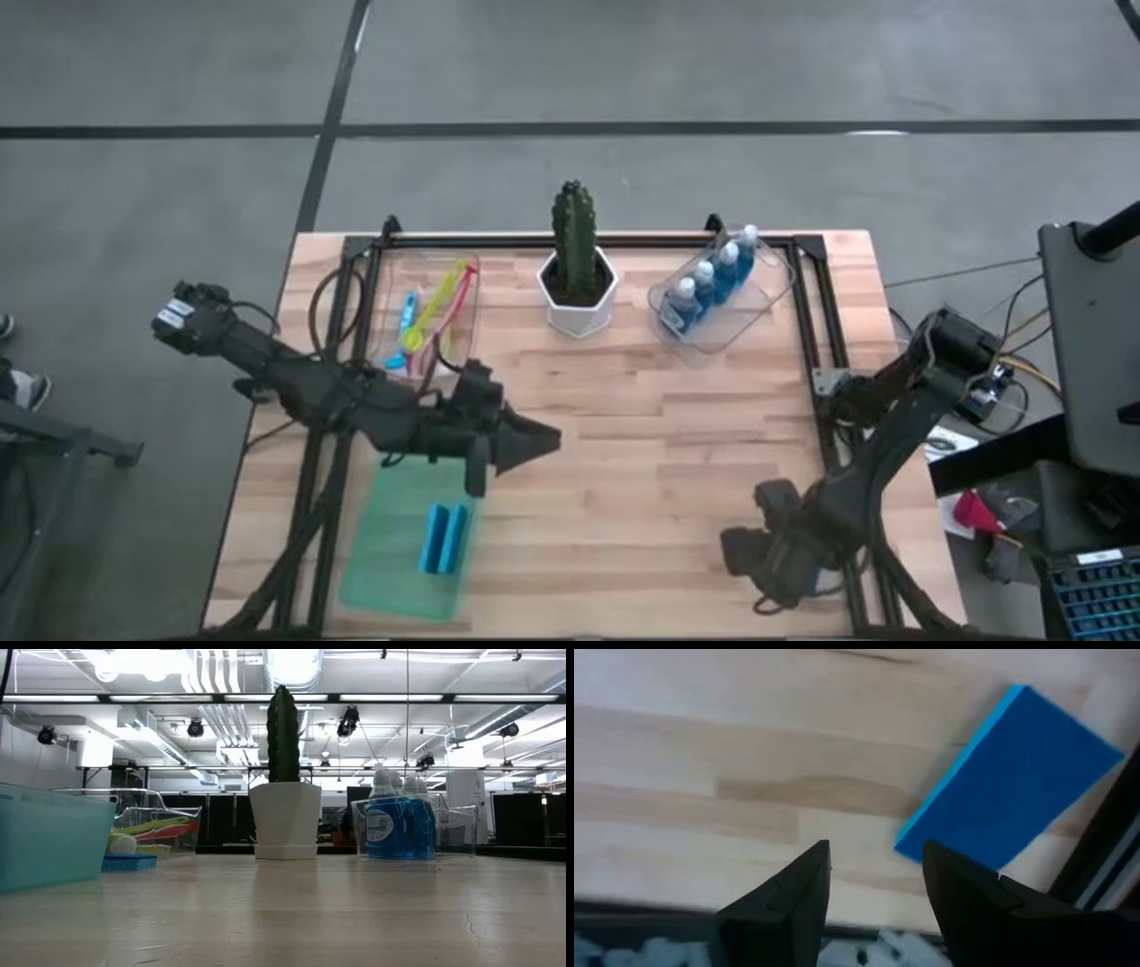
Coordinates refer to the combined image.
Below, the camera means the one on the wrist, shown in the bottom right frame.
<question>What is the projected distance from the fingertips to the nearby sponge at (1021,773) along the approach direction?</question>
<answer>Around 0.048 meters to go.</answer>
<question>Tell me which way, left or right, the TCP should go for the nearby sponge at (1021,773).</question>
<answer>From what I can see, right.</answer>
